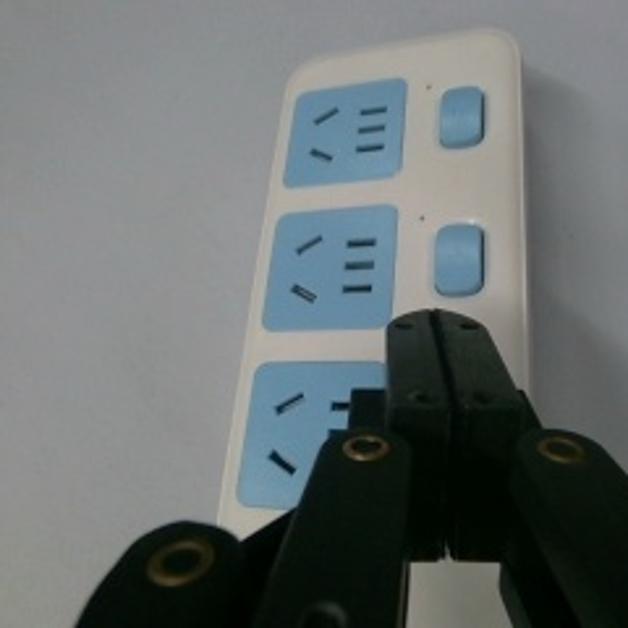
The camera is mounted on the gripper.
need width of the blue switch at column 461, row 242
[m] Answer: 0.011m
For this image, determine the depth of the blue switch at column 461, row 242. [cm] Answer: 13.6cm
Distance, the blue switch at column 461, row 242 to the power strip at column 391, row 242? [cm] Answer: 1.8cm
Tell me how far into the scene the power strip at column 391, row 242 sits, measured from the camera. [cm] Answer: 14.3cm
